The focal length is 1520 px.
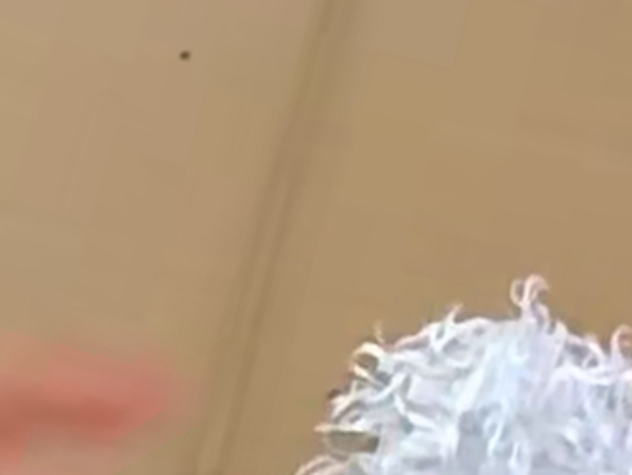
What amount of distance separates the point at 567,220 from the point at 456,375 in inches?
2.26

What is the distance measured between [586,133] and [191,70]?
0.282 ft

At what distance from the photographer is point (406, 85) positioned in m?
0.329

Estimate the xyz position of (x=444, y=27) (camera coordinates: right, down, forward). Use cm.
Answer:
(2.8, -4.6, 33.6)

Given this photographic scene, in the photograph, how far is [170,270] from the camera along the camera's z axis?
12.27 inches

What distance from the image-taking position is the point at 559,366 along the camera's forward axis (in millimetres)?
278

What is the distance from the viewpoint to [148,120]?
0.328 metres

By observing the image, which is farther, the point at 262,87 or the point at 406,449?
the point at 262,87

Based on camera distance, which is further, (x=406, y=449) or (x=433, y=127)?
(x=433, y=127)

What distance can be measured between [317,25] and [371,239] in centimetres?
5.1

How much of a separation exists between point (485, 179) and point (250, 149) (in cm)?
5.0

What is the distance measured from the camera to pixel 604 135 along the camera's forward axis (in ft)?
1.069

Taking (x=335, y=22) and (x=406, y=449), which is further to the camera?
(x=335, y=22)

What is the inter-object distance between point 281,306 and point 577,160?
7.2 centimetres

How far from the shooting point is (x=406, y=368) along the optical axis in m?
0.281

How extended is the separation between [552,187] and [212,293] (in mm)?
76

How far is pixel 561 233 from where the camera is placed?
31.9 centimetres

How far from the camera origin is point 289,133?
0.322 m

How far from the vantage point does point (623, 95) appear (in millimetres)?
330

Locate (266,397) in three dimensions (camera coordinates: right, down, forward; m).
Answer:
(-0.010, 0.031, 0.295)

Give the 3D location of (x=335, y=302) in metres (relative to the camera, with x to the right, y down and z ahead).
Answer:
(0.004, 0.013, 0.309)
